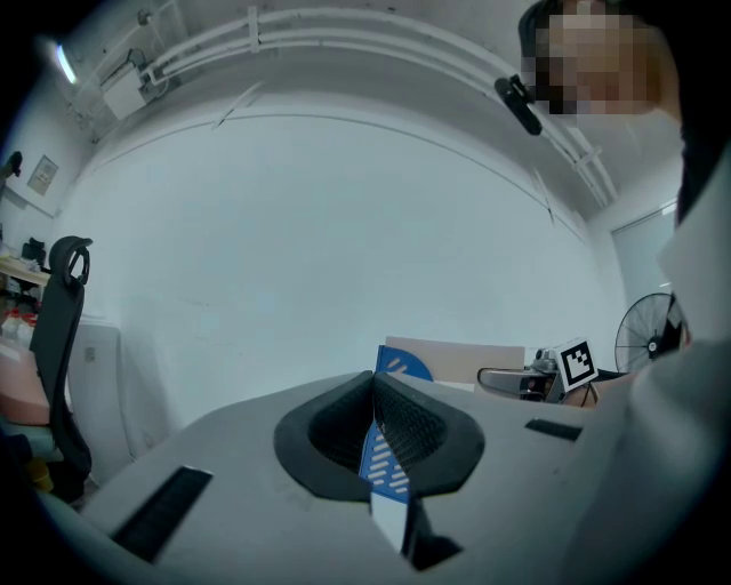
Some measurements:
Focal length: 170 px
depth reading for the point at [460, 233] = 69cm
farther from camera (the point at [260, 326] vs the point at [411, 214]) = the point at [411, 214]
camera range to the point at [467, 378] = 24cm
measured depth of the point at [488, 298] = 66cm
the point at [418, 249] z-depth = 64cm
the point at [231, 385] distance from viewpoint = 44cm
